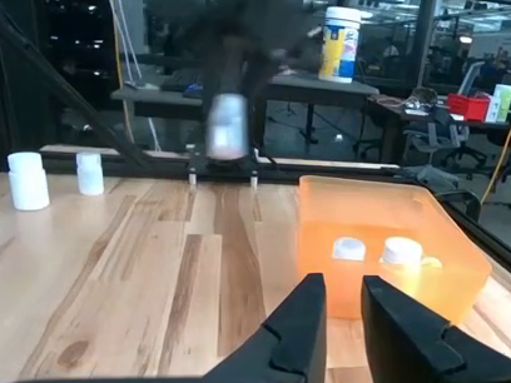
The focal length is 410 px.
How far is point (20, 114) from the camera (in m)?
0.668
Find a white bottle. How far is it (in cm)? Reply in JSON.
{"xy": [87, 158], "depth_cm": 59.0}
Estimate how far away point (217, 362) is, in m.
0.325
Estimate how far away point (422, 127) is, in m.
2.868
